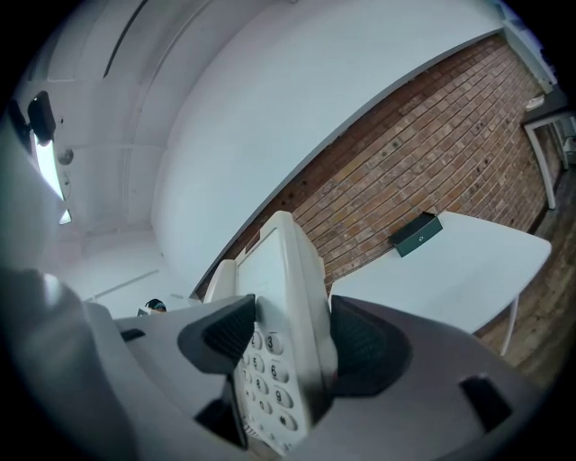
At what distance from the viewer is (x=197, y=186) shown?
1050mm

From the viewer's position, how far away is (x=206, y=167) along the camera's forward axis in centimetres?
95.3

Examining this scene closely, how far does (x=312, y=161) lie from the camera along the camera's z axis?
765mm

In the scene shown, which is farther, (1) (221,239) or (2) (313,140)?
(1) (221,239)

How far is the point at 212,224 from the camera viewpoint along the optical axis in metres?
1.054

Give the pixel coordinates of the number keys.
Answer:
[263, 384]

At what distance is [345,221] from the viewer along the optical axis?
76.1cm

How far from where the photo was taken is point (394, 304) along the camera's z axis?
38.8 cm

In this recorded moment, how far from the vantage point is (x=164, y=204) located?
58.89 inches

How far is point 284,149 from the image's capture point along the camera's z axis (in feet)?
2.200

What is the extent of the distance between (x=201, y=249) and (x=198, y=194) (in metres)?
0.559

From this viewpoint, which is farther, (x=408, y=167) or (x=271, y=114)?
(x=271, y=114)

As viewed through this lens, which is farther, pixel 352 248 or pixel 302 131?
pixel 352 248

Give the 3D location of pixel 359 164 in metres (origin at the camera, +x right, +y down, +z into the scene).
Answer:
(0.383, -0.365, 0.661)

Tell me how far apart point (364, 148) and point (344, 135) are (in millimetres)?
134

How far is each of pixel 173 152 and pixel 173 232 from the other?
1014 mm

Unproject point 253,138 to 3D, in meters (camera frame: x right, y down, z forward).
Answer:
(-0.226, -0.569, 0.731)

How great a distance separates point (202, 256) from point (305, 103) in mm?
1513
